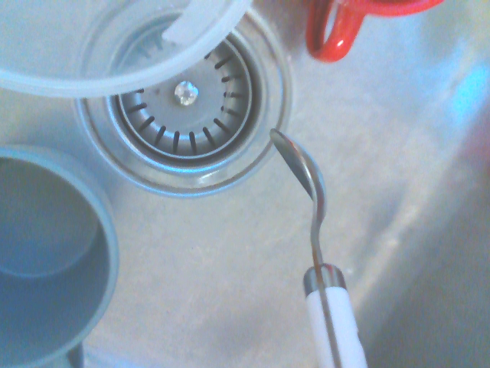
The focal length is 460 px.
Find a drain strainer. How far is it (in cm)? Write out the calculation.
Pixel: (180, 103)
Edges: (140, 142), (251, 84)
Apparent size = sqrt((251 - 140)^2 + (142 - 84)^2) = 125 px
Real size: about 7.3 cm
Depth = focal length * real size / apparent size = 460 * 7.3 / 125 = 26.9 cm
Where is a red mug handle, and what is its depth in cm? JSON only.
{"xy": [337, 34], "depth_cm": 23.4}
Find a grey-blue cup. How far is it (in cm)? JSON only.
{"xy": [47, 253], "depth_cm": 27.1}
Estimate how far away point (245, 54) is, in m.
0.265
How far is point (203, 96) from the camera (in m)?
0.276
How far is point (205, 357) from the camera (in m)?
0.303
